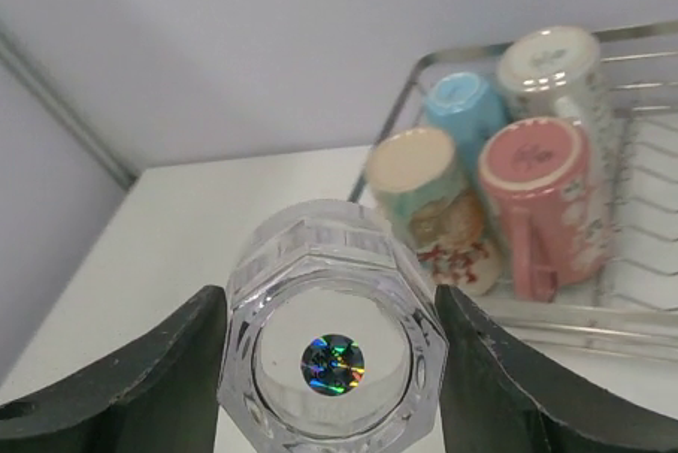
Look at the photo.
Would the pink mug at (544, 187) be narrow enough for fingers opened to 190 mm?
Yes
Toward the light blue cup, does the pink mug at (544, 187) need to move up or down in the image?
Up
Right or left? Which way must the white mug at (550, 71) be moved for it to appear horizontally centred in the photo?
Left
